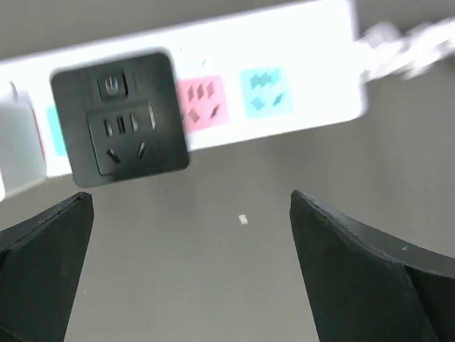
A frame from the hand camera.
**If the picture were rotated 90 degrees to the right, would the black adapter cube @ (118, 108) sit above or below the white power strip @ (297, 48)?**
above

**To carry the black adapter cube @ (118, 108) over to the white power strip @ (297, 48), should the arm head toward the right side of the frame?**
yes

